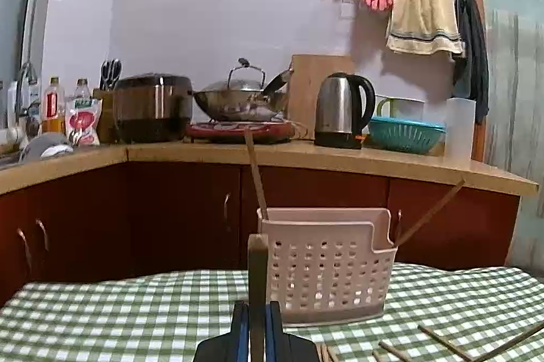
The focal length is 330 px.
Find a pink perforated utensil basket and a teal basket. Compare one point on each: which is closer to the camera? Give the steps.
Pink perforated utensil basket: at (331, 257), depth ≈ 40.1 cm
Teal basket: at (393, 133), depth ≈ 97.2 cm
Comparison: 40.1 < 97.2
Closer: pink perforated utensil basket
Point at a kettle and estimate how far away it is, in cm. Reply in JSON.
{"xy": [339, 119], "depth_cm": 92.2}
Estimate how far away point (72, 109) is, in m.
1.028
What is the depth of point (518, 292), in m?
0.493
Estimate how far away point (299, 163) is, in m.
0.779
